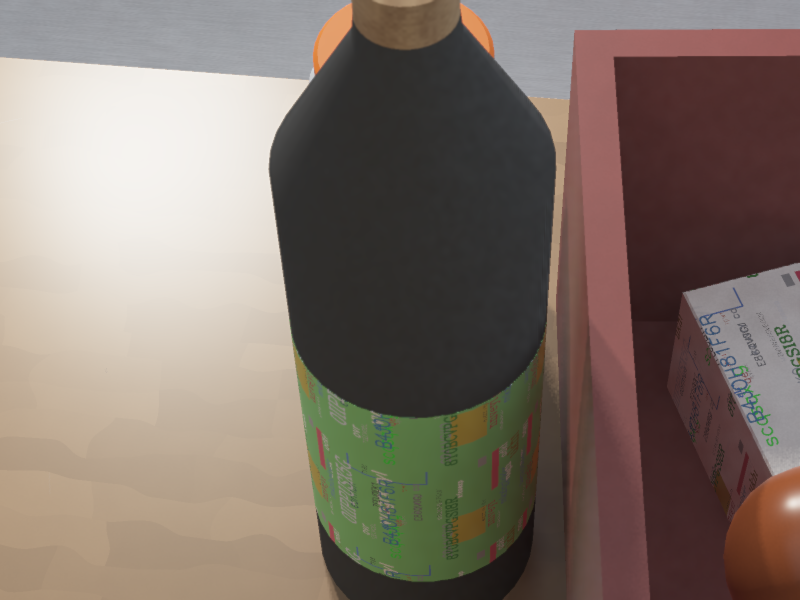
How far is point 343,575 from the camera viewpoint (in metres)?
0.688

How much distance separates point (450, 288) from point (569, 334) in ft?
0.575

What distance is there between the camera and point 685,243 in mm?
729

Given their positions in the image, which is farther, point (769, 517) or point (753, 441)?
point (753, 441)

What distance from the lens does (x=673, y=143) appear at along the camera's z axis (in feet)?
2.228

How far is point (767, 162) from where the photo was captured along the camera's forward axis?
2.253 feet

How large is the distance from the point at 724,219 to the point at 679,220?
0.060ft

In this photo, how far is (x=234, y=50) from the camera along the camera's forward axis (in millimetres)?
2123

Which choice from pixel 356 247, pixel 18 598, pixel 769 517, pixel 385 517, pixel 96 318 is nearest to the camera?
pixel 356 247

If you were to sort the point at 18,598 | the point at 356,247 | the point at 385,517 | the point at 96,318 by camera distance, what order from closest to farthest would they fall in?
the point at 356,247 < the point at 385,517 < the point at 18,598 < the point at 96,318

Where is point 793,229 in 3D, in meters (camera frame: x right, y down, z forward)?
(0.163, -0.029, 0.720)

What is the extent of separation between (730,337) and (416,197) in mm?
230

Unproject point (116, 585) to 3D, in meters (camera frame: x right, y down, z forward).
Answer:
(-0.115, 0.116, 0.708)

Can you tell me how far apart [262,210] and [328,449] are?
9.29 inches

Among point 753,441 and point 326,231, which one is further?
point 753,441

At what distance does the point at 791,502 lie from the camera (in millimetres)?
577

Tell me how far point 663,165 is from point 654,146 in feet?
0.040

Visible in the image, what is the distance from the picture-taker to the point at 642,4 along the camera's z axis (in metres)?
2.148

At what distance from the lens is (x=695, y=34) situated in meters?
0.647

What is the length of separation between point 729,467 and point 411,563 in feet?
0.454

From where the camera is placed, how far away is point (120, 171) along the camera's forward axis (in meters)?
0.840

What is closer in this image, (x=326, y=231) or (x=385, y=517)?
(x=326, y=231)

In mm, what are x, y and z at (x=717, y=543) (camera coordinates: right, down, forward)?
(129, 99, 708)
